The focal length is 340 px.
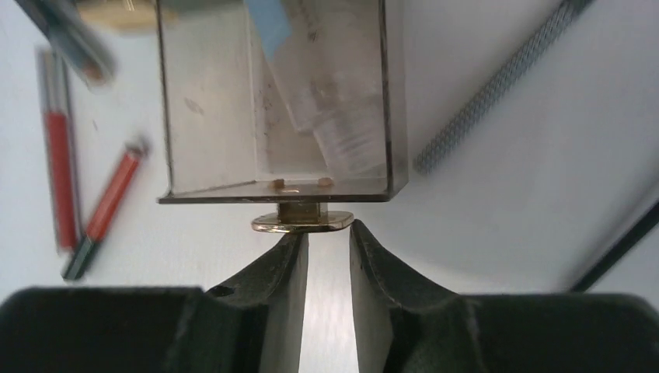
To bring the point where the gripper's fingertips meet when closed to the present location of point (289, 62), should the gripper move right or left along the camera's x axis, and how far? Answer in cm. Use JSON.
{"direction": "left", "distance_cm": 1.8}

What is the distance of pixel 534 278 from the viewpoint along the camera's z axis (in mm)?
147

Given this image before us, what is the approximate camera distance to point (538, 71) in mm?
140

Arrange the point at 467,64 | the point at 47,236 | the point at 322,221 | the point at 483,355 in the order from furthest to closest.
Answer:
the point at 47,236
the point at 467,64
the point at 322,221
the point at 483,355

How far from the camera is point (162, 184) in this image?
20.3cm

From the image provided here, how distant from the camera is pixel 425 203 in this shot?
0.158m

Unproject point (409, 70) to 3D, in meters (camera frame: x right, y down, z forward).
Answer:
(0.036, -0.054, 0.155)

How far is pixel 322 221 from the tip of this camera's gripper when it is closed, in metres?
0.023

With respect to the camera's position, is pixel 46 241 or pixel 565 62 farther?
pixel 46 241

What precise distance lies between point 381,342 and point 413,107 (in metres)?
0.119

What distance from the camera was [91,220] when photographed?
0.687ft

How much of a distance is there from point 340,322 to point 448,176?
0.093 meters

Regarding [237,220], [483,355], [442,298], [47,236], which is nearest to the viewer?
[483,355]

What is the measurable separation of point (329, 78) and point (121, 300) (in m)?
0.138

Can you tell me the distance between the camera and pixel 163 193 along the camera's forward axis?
0.203m

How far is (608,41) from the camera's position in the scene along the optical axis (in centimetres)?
13.2

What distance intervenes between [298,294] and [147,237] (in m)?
0.154

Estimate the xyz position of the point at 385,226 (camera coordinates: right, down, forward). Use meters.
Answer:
(0.026, 0.020, 0.165)

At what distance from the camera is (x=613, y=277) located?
13.8cm

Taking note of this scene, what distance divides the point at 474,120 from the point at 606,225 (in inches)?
2.73

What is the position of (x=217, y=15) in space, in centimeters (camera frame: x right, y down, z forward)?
(-6.2, -9.1, 17.8)

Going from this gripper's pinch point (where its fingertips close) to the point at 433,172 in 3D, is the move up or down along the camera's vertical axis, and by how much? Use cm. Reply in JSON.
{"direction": "up", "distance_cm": 2.3}

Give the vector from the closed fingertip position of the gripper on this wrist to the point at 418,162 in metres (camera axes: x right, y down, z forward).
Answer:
(0.042, -0.028, 0.008)

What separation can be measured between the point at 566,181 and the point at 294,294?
0.408ft

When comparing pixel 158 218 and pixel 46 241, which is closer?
pixel 158 218

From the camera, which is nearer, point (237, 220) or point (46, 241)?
point (237, 220)

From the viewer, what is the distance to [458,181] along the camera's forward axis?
15.3 centimetres
